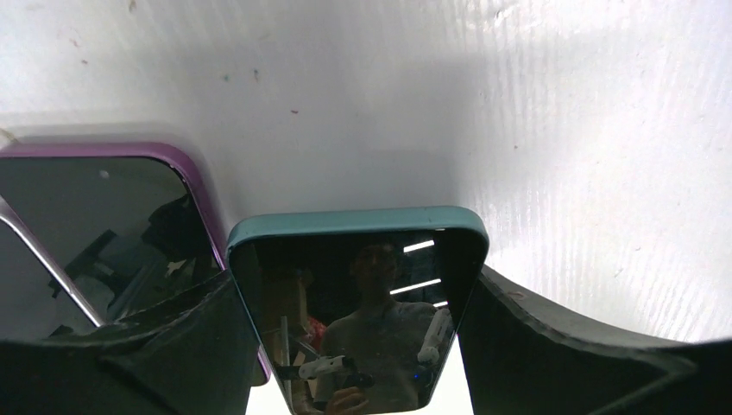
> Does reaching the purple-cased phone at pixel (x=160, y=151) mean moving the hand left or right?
left
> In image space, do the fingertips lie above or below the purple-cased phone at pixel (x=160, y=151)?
below
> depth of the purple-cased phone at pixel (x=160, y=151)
12.3 cm
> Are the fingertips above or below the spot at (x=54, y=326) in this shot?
above
